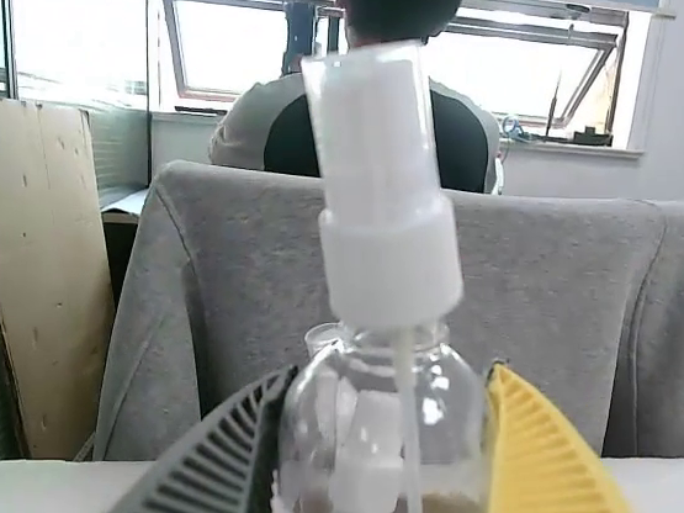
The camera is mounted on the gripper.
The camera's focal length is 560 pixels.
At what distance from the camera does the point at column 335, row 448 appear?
0.10 m

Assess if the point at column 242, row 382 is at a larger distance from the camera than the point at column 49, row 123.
no

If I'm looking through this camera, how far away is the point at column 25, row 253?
1.07 m

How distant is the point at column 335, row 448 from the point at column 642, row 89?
2.63 m

